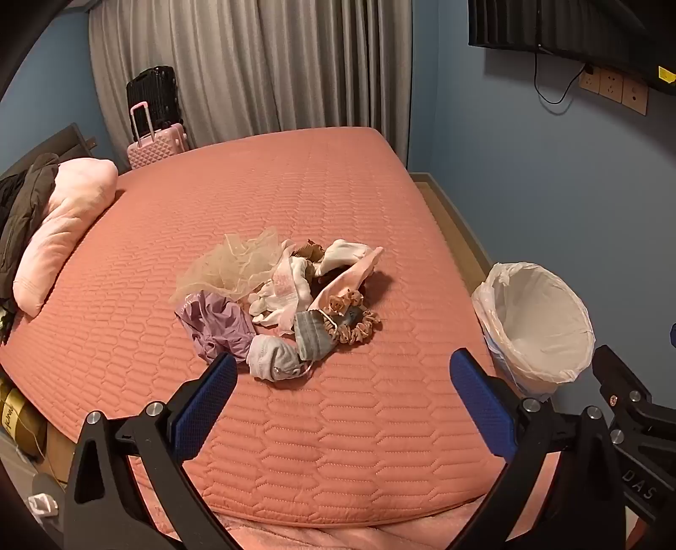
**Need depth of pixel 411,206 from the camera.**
56.9 centimetres.

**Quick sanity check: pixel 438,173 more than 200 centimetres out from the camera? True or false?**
False.

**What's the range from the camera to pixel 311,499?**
19.4 centimetres.

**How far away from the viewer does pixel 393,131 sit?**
155.3 centimetres.

